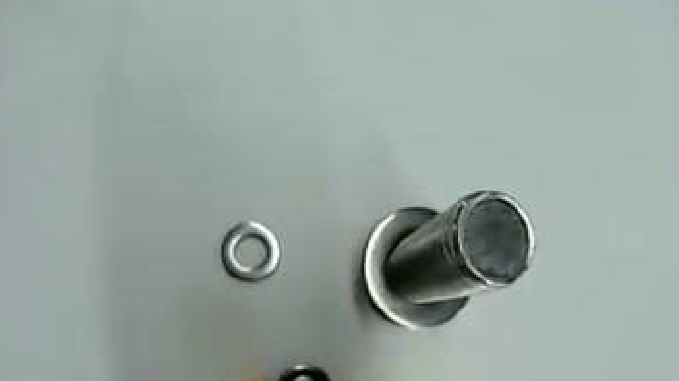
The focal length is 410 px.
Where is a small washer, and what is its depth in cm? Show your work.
Position in the image: (248, 231)
Opposite edges: (221, 252), (279, 252)
Size in the image = 279 - 221 = 58 px
Actual size ≈ 1.9 cm
Depth = focal length * actual size / size in the image = 410 * 1.9 / 58 = 13.4 cm
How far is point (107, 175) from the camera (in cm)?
14.3
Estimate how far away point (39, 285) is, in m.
0.133
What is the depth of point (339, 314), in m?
0.129
